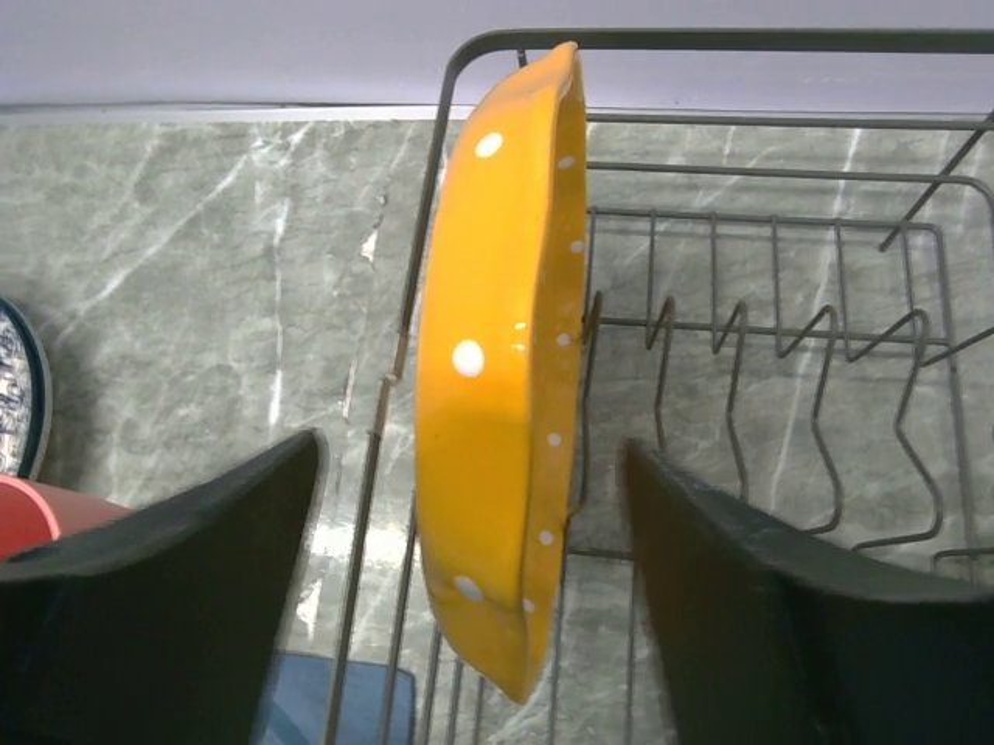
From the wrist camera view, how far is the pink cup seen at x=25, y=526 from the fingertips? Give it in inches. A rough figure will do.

Approx. 9 in

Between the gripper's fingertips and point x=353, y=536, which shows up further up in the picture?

The gripper's fingertips

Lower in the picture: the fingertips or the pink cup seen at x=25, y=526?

The pink cup seen at x=25, y=526

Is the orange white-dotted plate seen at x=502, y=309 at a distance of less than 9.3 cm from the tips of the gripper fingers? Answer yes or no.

Yes

